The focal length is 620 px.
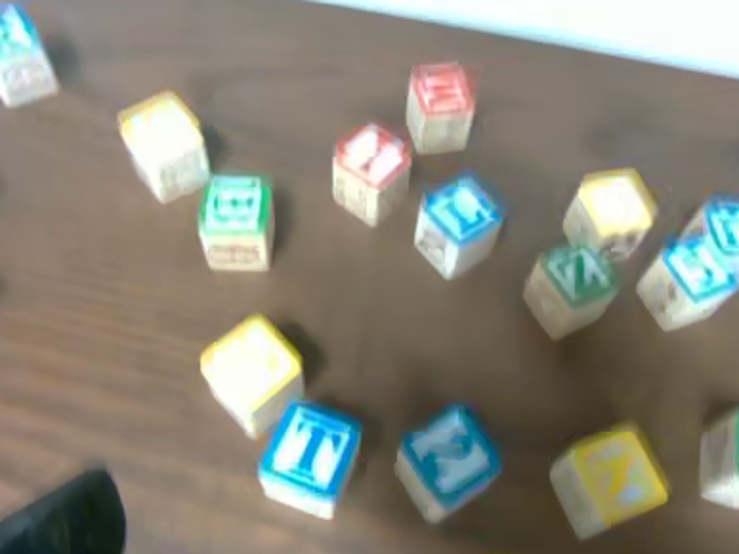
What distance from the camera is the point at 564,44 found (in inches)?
16.42

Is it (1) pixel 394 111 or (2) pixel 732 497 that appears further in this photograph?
(1) pixel 394 111

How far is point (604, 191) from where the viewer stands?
0.306m

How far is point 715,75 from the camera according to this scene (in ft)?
1.344

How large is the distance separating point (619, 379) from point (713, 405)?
4.6 centimetres

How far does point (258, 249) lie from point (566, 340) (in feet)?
0.503

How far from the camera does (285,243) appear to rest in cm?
32.0

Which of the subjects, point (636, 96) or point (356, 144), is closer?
point (356, 144)

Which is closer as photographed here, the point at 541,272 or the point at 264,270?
the point at 541,272

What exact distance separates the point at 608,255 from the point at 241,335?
0.615 feet

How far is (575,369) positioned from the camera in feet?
0.944

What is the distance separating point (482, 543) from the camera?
0.806 ft

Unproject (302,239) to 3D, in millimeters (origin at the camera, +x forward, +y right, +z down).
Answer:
(321, -33, -19)

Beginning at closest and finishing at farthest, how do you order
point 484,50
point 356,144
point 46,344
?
point 46,344 < point 356,144 < point 484,50

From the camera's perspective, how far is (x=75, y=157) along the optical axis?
1.128 feet

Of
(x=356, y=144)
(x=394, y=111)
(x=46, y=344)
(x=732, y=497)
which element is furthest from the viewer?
(x=394, y=111)

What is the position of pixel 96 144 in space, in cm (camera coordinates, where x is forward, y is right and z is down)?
(34.9, -14.7, -7.2)

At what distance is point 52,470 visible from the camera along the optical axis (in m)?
0.257

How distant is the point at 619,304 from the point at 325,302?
14.9cm

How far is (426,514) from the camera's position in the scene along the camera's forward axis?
246 millimetres

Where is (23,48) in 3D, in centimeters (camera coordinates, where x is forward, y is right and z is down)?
(34.3, -18.1, -12.0)

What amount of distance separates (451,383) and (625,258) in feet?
0.401

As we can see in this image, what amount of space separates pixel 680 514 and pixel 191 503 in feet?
0.670
